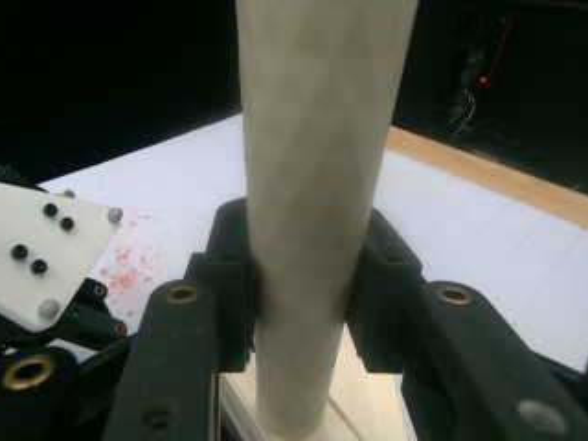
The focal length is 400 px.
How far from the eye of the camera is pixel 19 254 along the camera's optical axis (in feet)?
0.353

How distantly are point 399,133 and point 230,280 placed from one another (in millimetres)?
512

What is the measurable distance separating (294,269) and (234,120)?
47.1cm

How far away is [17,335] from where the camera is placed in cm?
12.1

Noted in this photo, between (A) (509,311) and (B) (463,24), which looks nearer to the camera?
(A) (509,311)

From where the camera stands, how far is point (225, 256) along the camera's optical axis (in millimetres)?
80

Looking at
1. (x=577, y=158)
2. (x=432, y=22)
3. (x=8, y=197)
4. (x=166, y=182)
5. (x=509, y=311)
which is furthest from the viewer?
(x=577, y=158)

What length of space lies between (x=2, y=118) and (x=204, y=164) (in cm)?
54.3

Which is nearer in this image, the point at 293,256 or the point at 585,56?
the point at 293,256

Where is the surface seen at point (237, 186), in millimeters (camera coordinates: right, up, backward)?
(-57, 34, -397)

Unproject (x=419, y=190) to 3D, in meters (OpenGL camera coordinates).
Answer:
(0.123, 0.030, -0.405)

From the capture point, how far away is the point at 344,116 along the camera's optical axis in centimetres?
6.1

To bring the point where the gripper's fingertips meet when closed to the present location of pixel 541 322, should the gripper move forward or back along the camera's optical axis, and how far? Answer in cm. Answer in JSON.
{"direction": "forward", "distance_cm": 16.7}

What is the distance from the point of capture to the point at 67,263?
121mm

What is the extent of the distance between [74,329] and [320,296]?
5.78 inches

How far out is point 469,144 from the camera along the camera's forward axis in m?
1.833

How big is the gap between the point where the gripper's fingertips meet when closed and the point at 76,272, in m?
0.071

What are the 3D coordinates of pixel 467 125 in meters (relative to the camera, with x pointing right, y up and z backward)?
(0.742, 0.408, -1.777)

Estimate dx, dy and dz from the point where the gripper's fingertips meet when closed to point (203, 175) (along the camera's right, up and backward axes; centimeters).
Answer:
(-9.5, 5.6, -29.7)

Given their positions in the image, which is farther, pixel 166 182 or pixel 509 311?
pixel 166 182

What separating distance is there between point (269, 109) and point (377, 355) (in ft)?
0.182

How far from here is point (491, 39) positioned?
1.677 metres

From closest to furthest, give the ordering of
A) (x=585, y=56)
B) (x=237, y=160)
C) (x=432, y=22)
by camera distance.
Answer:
1. (x=237, y=160)
2. (x=432, y=22)
3. (x=585, y=56)

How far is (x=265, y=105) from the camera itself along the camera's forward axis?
2.45 inches

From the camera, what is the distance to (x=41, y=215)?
0.396ft

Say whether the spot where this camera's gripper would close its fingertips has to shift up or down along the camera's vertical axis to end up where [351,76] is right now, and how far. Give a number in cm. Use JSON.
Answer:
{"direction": "up", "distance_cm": 2.9}
